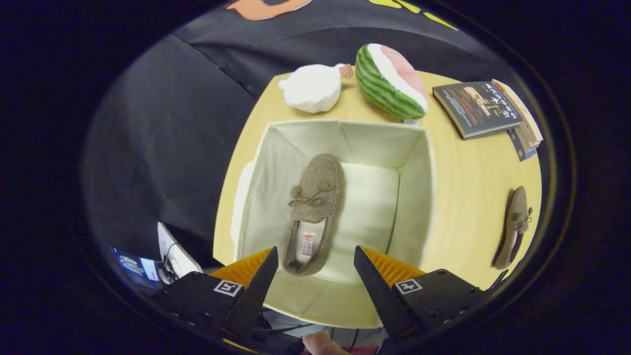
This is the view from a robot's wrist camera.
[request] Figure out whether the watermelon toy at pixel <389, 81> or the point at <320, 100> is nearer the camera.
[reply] The watermelon toy at pixel <389, 81>
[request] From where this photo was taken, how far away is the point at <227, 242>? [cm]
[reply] About 35.2 cm
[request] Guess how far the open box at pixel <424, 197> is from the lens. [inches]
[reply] About 5.2 in
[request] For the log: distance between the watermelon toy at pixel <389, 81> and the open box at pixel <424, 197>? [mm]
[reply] About 251 mm
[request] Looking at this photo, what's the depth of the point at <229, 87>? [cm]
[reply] About 57.2 cm
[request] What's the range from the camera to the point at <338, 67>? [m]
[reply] About 0.293 m
